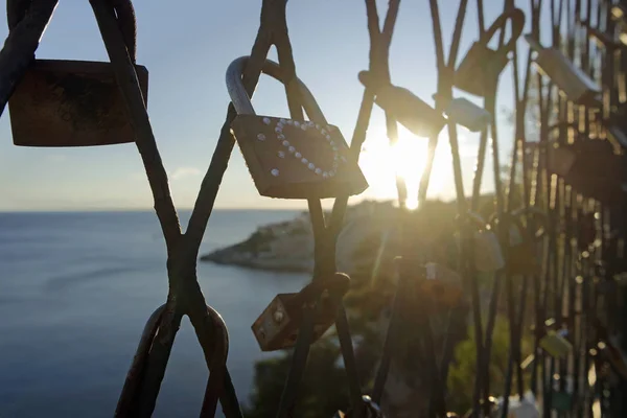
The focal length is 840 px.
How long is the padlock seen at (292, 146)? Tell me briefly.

It comes to about 5.4 centimetres.

